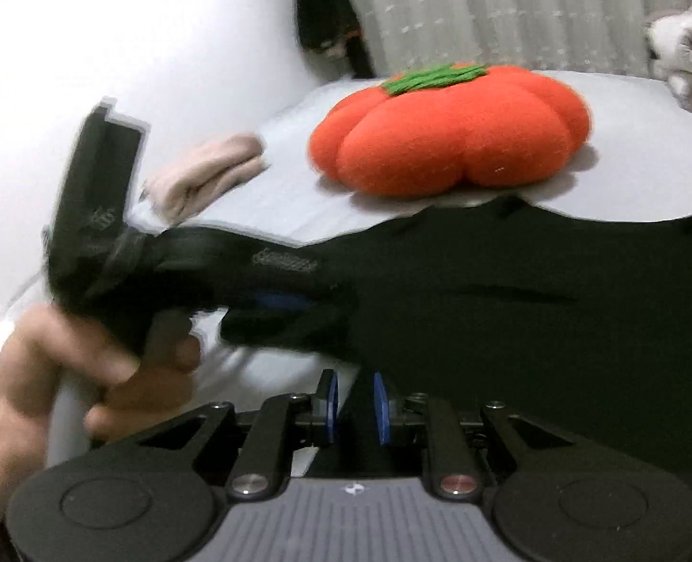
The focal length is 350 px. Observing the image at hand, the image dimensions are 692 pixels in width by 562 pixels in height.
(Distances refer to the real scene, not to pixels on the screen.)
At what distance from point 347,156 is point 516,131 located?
184mm

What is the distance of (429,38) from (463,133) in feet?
7.306

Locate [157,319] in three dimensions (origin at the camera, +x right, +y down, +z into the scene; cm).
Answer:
(-9.3, 1.8, 15.7)

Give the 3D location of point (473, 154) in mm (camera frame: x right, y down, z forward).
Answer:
(124, -125, 316)

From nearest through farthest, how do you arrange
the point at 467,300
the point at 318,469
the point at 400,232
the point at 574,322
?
the point at 318,469, the point at 574,322, the point at 467,300, the point at 400,232

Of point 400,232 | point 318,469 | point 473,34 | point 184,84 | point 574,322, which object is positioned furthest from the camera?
point 473,34

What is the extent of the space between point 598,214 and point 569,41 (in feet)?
6.930

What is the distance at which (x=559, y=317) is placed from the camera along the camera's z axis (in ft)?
0.627

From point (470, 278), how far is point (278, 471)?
213mm

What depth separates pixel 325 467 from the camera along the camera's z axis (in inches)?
5.95

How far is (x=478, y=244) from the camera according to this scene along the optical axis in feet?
0.886

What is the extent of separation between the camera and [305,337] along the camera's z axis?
0.248m

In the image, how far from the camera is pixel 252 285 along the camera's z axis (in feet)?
0.486

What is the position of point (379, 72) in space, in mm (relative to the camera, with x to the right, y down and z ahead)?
(236, -1527, 2268)

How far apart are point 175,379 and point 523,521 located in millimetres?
160

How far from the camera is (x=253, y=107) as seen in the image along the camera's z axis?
1.947 metres

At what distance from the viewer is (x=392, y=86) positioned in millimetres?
446

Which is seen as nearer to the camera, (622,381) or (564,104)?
(622,381)

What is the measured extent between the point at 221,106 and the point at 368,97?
66.85 inches

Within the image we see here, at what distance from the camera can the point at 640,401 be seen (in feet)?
0.423

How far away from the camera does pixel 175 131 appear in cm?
159.8

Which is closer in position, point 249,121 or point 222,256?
point 222,256

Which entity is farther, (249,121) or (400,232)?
(249,121)
